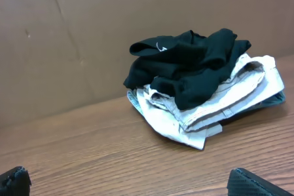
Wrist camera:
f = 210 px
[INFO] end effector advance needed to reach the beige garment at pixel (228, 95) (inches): 10.2
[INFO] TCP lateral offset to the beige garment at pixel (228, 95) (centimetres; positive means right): 16.9
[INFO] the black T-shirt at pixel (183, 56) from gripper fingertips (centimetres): 32.7
